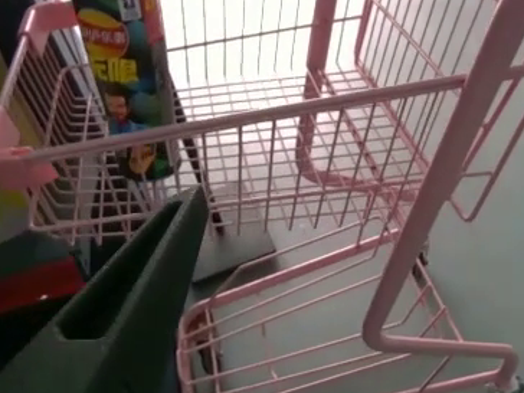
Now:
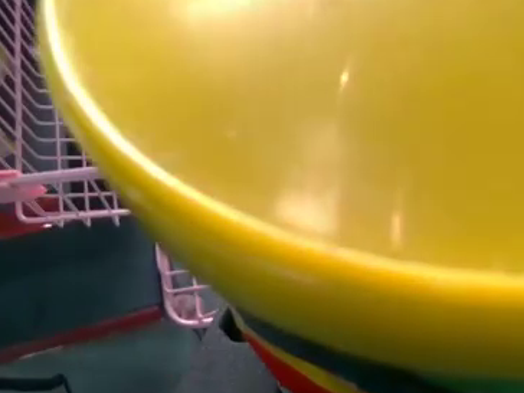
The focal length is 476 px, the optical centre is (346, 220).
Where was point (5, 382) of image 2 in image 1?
out of view
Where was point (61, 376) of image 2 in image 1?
out of view
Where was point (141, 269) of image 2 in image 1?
[162, 381]
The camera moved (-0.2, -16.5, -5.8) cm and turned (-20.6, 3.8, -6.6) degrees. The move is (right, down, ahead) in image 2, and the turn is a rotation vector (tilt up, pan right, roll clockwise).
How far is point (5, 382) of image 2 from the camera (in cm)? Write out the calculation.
Same point in image 1: out of view, so can't triangulate
Estimated depth ≈ 91.6 cm
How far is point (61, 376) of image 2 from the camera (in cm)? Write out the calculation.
Same point in image 1: out of view, so can't triangulate
Estimated depth ≈ 93.0 cm
